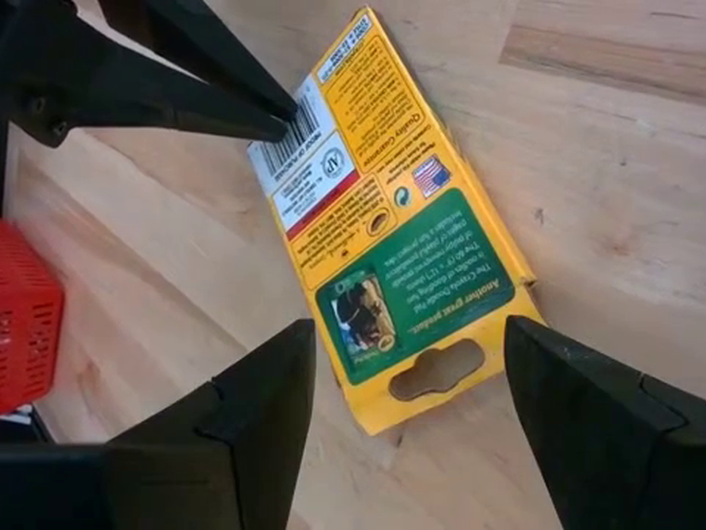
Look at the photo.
Question: In the approach direction, what's the distance between the fingertips and the box near column 414, row 271 in centimetres?
Answer: 3.0 cm

